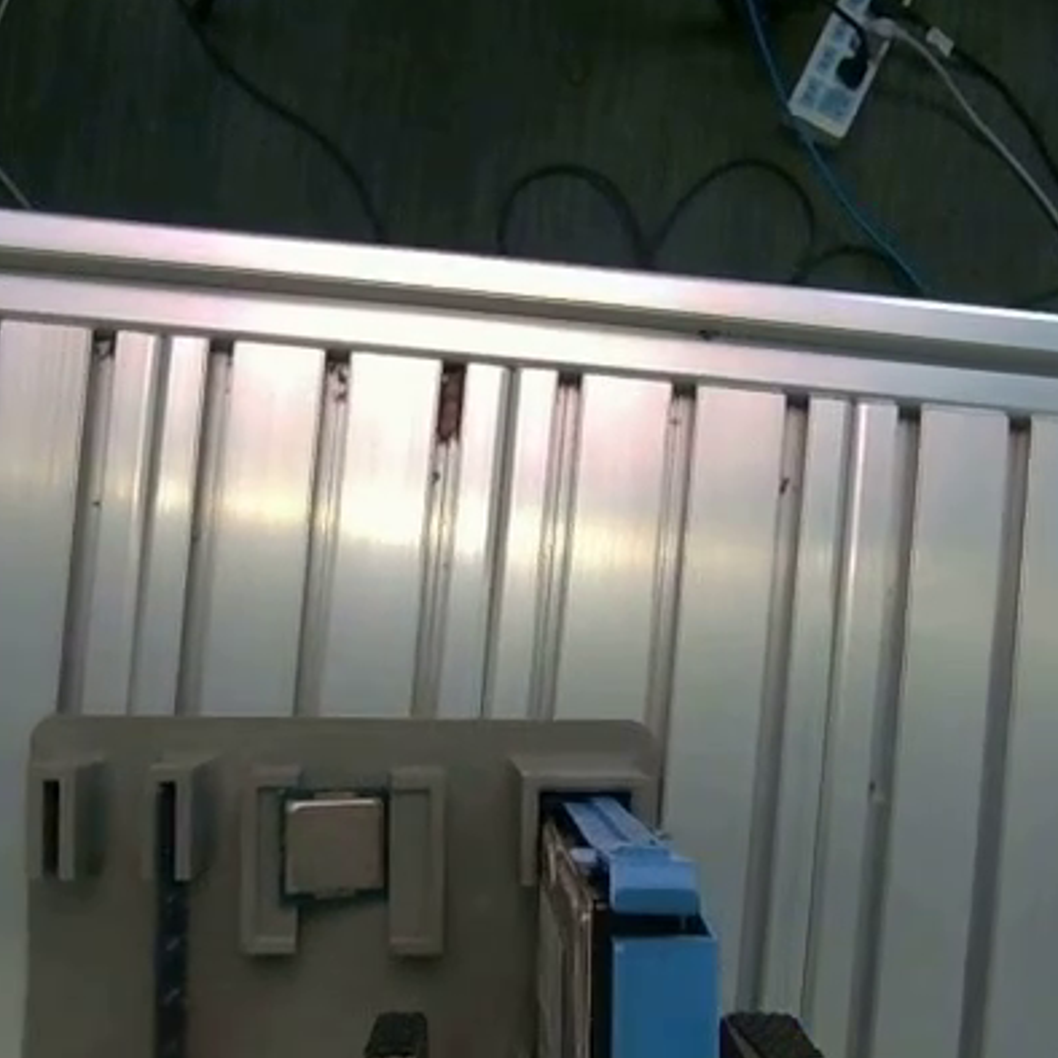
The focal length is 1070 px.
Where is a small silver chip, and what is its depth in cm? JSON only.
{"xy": [331, 844], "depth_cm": 34.3}
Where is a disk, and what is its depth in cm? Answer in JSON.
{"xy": [643, 968], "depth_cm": 20.4}
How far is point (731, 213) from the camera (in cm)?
122.2
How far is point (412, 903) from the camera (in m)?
0.346
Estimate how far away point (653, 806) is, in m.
0.357
